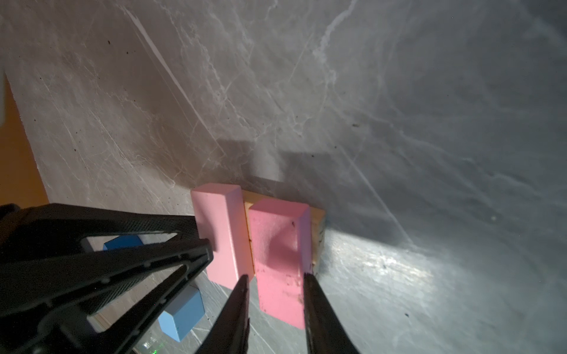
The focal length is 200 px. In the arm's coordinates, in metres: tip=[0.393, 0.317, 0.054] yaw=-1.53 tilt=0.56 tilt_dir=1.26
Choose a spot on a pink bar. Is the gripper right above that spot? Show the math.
Pink bar: pixel (280, 219)
Going straight down, the gripper lands at: (282, 275)
Offset right in the picture ≈ -0.001 m
Offset up in the picture ≈ 0.030 m
Picture right, in the arm's axes = (cos(yaw), sin(yaw)) = (cos(-1.53), sin(-1.53)) = (0.041, -0.999)
Picture up, in the arm's axes = (-sin(yaw), cos(yaw)) = (0.999, 0.041)
Move = offset right * picture right + offset up * picture up = -0.001 * (0.041, -0.999) + 0.030 * (0.999, 0.041) = (0.030, 0.002) m
New position = tip + move = (0.393, 0.317) + (0.030, 0.002) = (0.423, 0.319) m
Length of the move = sqrt(0.030^2 + 0.002^2) = 0.030 m
Lined up (within 0.02 m)? 0.030 >= 0.02, so no
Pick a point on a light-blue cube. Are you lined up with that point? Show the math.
Light-blue cube: pixel (184, 312)
Going straight down, the gripper lands at: (282, 275)
Offset right in the picture ≈ -0.109 m
Offset up in the picture ≈ -0.096 m
Picture right, in the arm's axes = (cos(yaw), sin(yaw)) = (cos(-1.53), sin(-1.53)) = (0.041, -0.999)
Picture up, in the arm's axes = (-sin(yaw), cos(yaw)) = (0.999, 0.041)
Move = offset right * picture right + offset up * picture up = -0.109 * (0.041, -0.999) + (-0.096) * (0.999, 0.041) = (-0.100, 0.105) m
New position = tip + move = (0.393, 0.317) + (-0.100, 0.105) = (0.293, 0.422) m
Length of the move = sqrt((-0.100)^2 + 0.105^2) = 0.145 m
Lined up (within 0.02 m)? 0.145 >= 0.02, so no
